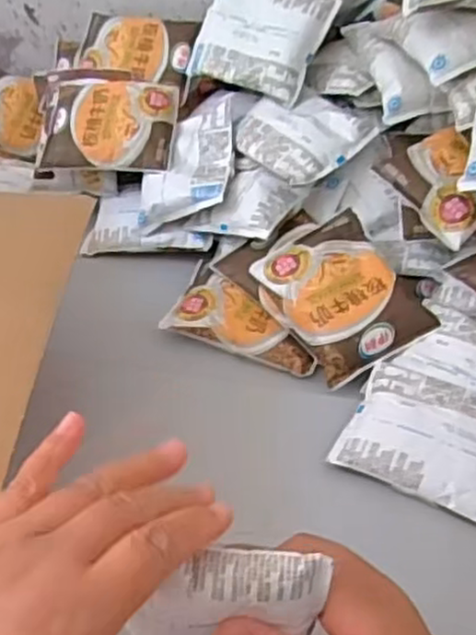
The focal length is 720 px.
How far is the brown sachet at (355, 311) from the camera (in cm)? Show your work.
Opposite edges: (290, 233), (389, 355)
Real size ≈ 12.5 cm
Apparent size = √((389 − 290)² + (355 − 233)²) = 157 px
Depth = focal length × real size ÷ apparent size = 720 × 12.5 ÷ 157 = 57.3 cm
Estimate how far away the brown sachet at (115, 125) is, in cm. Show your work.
Opposite edges: (42, 121), (176, 123)
Real size ≈ 12.8 cm
Apparent size = √((176 − 42)² + (123 − 121)²) = 134 px
Depth = focal length × real size ÷ apparent size = 720 × 12.8 ÷ 134 = 68.8 cm
